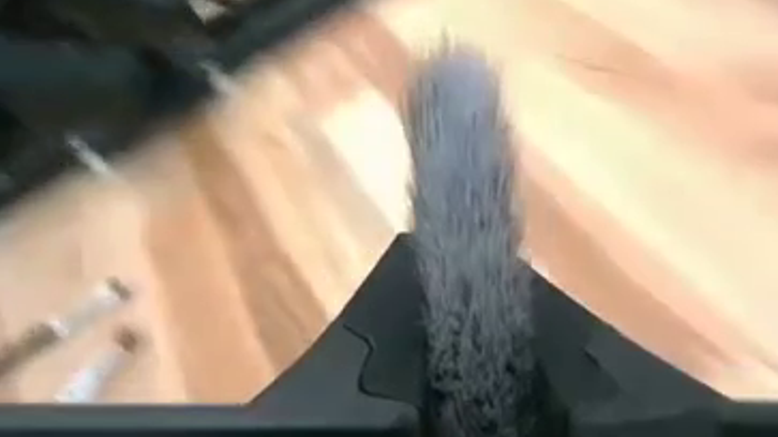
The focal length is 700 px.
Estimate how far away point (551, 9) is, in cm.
44.5
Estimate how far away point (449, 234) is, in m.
0.081
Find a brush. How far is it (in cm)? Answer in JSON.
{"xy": [466, 204], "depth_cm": 8.2}
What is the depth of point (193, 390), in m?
0.338
